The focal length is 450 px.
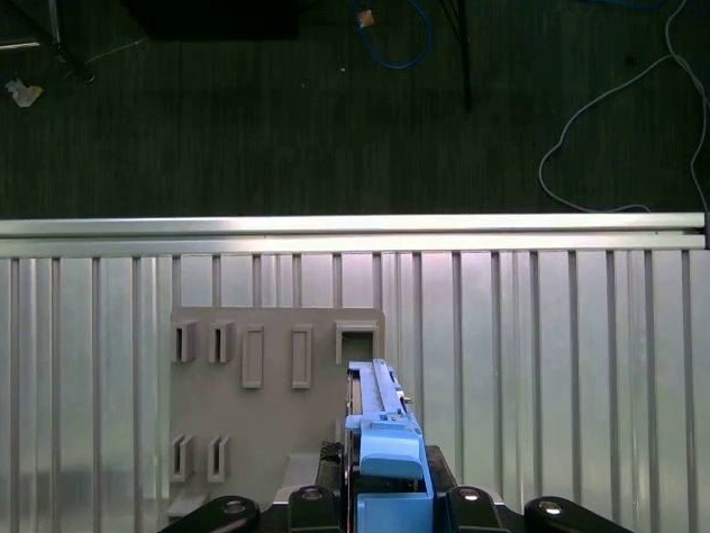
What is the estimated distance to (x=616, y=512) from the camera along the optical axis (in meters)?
0.445

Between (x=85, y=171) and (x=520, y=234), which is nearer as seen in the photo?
(x=520, y=234)

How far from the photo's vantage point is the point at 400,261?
17.52 inches

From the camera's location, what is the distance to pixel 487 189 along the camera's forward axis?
1.289 metres

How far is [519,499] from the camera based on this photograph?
1.446 ft

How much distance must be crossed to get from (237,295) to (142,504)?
22.7 cm

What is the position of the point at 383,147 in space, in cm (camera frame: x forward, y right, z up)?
(128.6, 8.3, 34.1)

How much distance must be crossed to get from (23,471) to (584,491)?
0.559 meters

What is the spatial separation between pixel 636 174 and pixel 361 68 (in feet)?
2.853

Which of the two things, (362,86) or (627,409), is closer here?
(627,409)

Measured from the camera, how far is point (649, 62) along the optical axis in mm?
1321

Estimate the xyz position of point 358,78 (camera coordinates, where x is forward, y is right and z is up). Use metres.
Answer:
(1.290, 0.012, 0.544)

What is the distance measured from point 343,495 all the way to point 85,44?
5.103 feet

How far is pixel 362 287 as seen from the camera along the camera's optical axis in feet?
1.453

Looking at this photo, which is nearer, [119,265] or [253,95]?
[119,265]

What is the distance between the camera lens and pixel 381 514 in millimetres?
112

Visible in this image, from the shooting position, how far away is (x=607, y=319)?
45.0 cm
